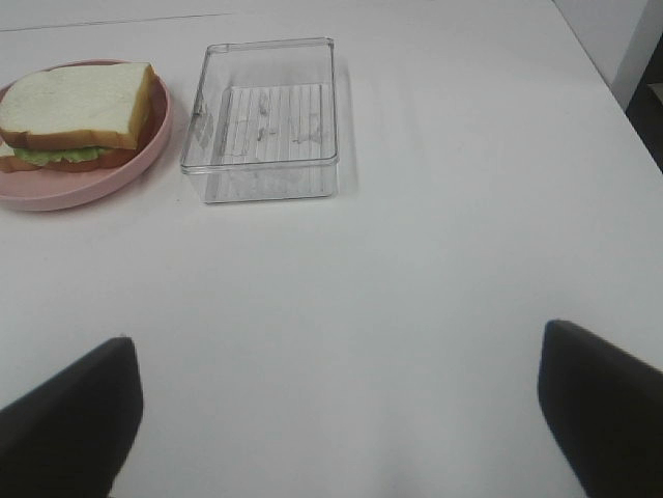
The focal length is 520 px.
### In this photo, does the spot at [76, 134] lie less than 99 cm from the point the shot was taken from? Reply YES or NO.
YES

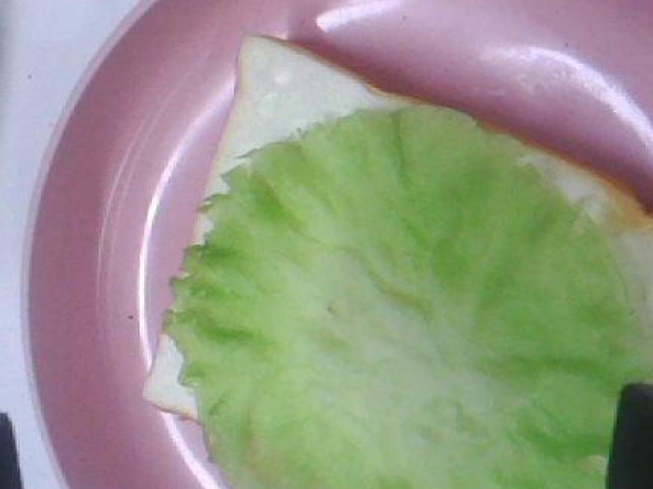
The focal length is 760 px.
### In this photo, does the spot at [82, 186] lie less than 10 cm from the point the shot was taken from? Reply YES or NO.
NO

